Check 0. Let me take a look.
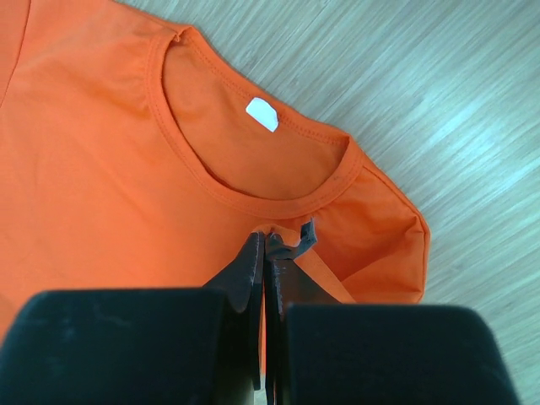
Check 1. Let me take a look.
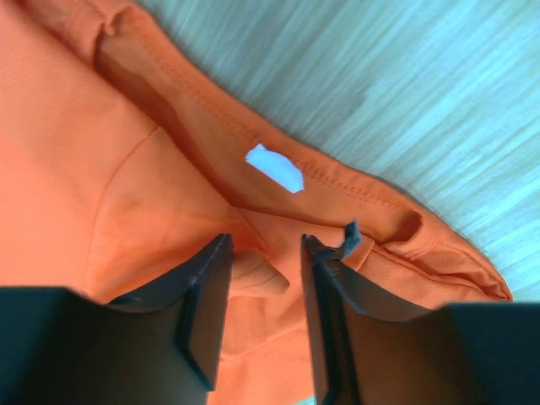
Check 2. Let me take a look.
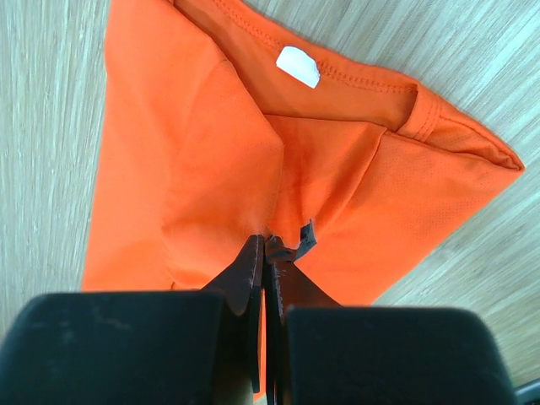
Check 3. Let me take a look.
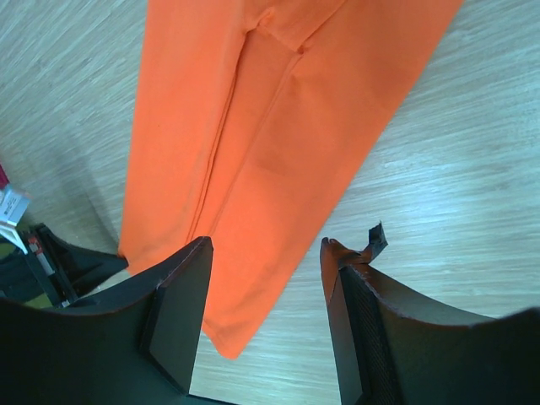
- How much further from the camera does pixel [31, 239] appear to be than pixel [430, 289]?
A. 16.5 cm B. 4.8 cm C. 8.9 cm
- C
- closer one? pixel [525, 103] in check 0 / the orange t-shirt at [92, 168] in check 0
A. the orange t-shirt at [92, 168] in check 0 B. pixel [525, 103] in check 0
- B
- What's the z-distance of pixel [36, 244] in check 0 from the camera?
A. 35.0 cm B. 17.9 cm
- A
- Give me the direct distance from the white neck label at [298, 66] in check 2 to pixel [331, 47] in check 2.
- 2.0 cm
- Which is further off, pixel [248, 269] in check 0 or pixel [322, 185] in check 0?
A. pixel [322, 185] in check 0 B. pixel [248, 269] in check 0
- A
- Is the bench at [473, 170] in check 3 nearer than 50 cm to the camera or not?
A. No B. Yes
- B
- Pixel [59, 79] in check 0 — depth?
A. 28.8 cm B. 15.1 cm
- A
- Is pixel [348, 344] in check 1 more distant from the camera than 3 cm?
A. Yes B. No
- A
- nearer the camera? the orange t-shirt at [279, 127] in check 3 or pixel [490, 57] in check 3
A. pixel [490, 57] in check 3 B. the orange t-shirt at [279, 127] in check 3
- A
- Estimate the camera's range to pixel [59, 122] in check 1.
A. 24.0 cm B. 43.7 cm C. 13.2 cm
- C
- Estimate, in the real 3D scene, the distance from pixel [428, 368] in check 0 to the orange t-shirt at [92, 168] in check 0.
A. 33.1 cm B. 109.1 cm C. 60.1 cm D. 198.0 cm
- A
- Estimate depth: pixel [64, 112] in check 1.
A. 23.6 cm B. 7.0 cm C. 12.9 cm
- C
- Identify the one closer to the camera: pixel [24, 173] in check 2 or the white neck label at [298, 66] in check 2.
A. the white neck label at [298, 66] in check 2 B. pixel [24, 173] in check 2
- A
